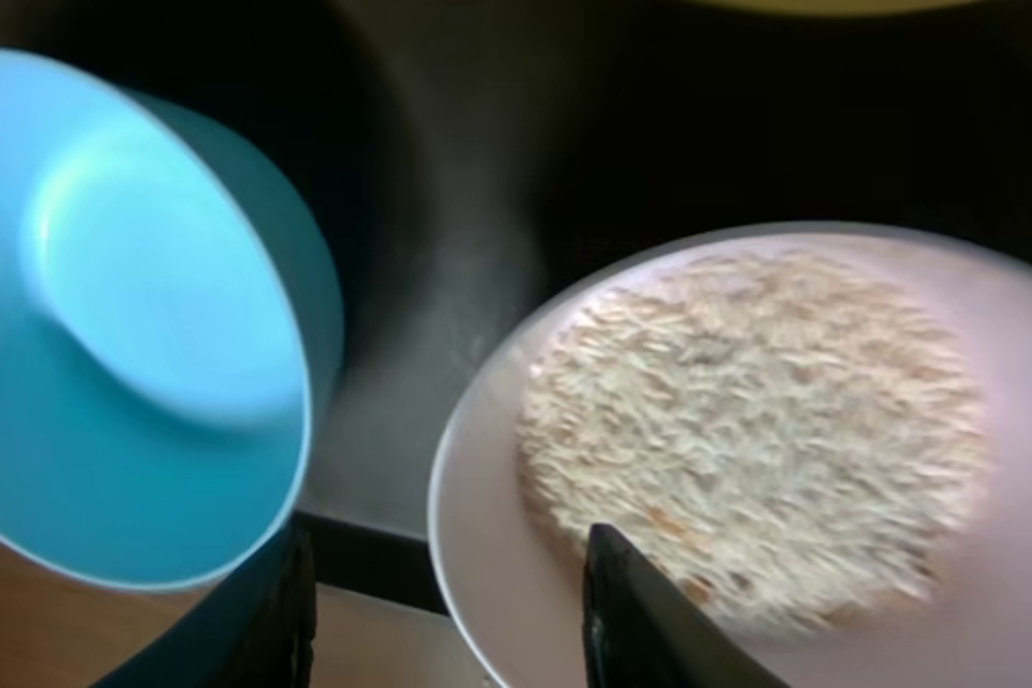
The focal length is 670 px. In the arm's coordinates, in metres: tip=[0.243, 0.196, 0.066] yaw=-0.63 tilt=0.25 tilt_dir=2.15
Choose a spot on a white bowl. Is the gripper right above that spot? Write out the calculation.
White bowl: pixel (994, 652)
Spot straight below the gripper: (500, 421)
Offset right in the image ≈ 0.100 m
Offset up in the image ≈ -0.036 m
Image right, in the arm's axes = (cos(yaw), sin(yaw)) = (cos(-0.63), sin(-0.63)) = (0.808, -0.589)
Image up, in the arm's axes = (-sin(yaw), cos(yaw)) = (0.589, 0.808)
Move = offset right × image right + offset up × image up = 0.100 × (0.808, -0.589) + (-0.036) × (0.589, 0.808) = (0.060, -0.088) m
New position = tip + move = (0.243, 0.196) + (0.060, -0.088) = (0.303, 0.108) m
Length of the move = √(0.060² + (-0.088)²) = 0.107 m
Lined up (within 0.02 m)? 0.107 ≥ 0.02, so no
